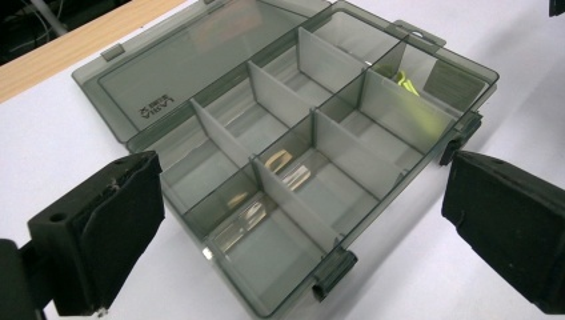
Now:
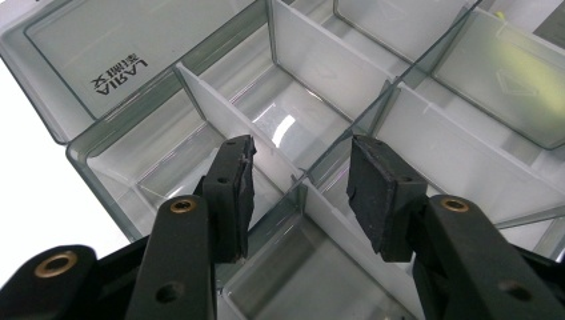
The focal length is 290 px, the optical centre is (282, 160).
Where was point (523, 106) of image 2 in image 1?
[409, 129]
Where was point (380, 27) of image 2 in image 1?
[326, 79]
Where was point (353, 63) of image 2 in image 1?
[294, 100]
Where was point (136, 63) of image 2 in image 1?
[167, 100]
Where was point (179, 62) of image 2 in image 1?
[192, 98]
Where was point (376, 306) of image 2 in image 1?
[304, 251]
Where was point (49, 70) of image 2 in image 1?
[111, 104]
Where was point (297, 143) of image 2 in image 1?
hidden
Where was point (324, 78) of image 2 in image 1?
[283, 110]
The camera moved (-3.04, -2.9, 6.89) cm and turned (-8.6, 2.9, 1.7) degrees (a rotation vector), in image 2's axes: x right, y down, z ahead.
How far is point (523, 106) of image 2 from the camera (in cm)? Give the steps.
Same point in image 1: (409, 129)
Lens distortion: small
Without the rotation = (409, 129) rotated by (8.6, -2.9, -1.7) degrees = (394, 81)
Disparity in x = 394 - 523 = -129 px
Pixels from centre = 394 - 282 = 112 px
Depth = (focal length * move right - pixels from centre * move ahead) / disparity = (290 * (-3.04) - 112 * 6.89) / (-129) = (-881.6 - 771.68) / (-129) = -1653.28 / (-129) = 12.8 cm
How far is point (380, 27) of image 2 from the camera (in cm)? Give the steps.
Same point in image 1: (326, 79)
Lens distortion: small
Without the rotation = (326, 79) rotated by (8.6, -2.9, -1.7) degrees = (310, 29)
Disparity in x = 310 - 380 = -70 px
Pixels from centre = 310 - 282 = 28 px
Depth = (focal length * move right - pixels from centre * move ahead) / disparity = (290 * (-3.04) - 28 * 6.89) / (-70) = (-881.6 - 192.92) / (-70) = -1074.52 / (-70) = 15.4 cm
